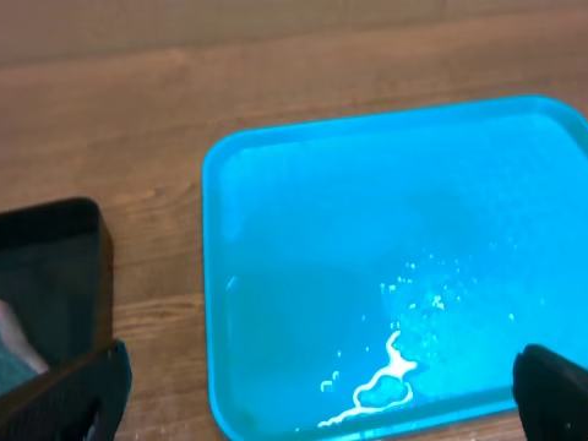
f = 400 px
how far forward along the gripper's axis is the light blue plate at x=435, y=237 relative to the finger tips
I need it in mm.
approx. 244 mm
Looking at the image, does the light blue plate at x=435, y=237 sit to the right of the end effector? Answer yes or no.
yes
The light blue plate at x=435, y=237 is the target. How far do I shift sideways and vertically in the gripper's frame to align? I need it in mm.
right by 100 mm / down by 98 mm
